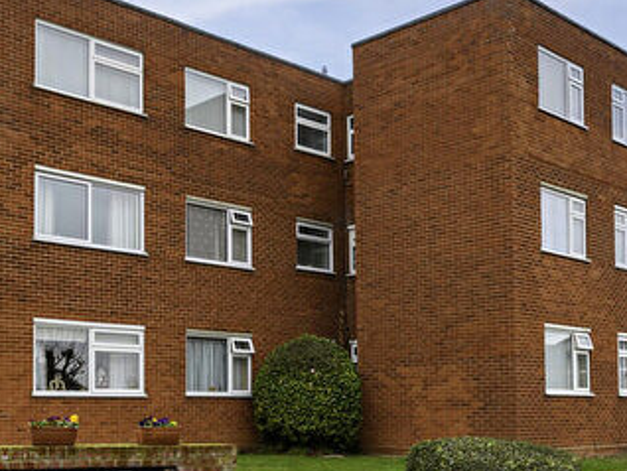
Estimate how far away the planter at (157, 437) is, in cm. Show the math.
Endpoints: (139, 436), (180, 436)
Real size: about 37.0 cm
Size in the image = 180 - 139 = 41 px
Focal length: about 920 px
Distance = focal length * real size / size in the image = 920 * 37.0 / 41 = 830.2 cm
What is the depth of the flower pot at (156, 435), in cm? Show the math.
Endpoints: (138, 436), (180, 435)
Real size: about 37.9 cm
Size in the image = sqrt((180 - 138)^2 + (436 - 435)^2) = 42 px
Distance = focal length * real size / size in the image = 920 * 37.9 / 42 = 830.2 cm
